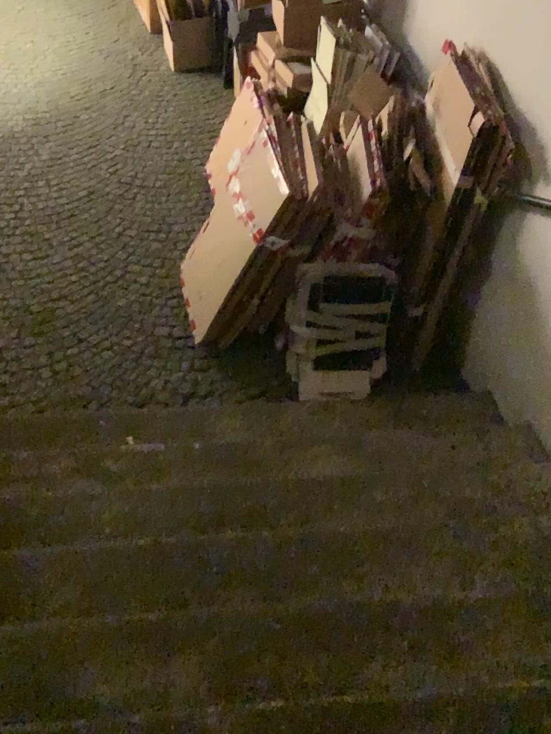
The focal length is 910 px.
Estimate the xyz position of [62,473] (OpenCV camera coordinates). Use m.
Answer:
(-0.72, 0.36, 3.06)

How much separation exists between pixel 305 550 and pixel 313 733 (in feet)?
2.41

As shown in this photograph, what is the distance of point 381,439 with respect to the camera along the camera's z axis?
130 inches

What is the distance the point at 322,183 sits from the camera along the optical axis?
3.62 meters

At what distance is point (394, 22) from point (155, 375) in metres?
2.07

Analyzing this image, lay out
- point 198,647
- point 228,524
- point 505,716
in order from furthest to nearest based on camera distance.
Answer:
1. point 228,524
2. point 198,647
3. point 505,716

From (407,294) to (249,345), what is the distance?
0.75 metres

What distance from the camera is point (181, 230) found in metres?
4.64

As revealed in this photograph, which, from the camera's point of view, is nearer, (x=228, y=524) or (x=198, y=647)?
(x=198, y=647)

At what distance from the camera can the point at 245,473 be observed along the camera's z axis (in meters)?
3.08

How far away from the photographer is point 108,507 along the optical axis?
9.28ft

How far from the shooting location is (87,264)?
173 inches

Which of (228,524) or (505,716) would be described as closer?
(505,716)

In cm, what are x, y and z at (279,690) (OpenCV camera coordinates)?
(1, 72, 205)

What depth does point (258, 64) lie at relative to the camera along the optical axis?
4850mm

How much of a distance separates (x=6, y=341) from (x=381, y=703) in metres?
2.63

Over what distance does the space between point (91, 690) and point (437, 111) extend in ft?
8.01

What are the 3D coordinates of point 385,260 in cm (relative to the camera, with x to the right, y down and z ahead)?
(46, -44, 378)

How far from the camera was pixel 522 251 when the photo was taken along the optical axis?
10.8 feet

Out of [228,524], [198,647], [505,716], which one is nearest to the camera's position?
[505,716]

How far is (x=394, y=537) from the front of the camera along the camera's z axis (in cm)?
261

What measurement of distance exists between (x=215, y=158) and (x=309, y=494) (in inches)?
72.2
